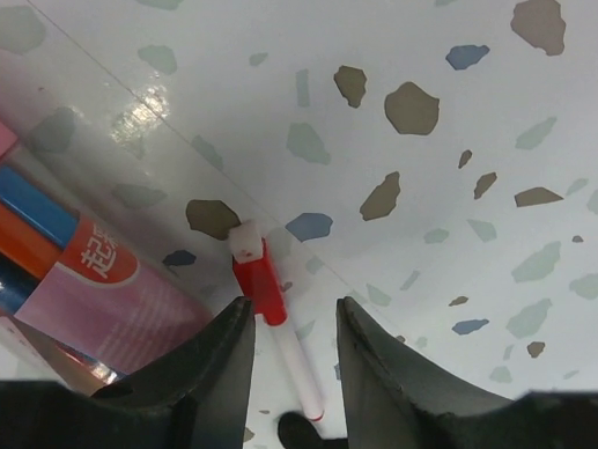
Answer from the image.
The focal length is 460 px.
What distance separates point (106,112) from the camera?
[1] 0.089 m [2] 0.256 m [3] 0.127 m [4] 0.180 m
3
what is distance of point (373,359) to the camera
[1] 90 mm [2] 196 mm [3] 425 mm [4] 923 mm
1
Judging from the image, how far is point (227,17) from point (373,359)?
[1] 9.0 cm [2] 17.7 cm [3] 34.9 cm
1
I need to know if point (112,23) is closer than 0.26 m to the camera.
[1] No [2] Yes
2
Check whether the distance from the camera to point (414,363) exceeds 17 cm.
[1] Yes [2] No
2
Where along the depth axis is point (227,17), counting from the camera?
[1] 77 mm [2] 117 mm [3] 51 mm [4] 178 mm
2
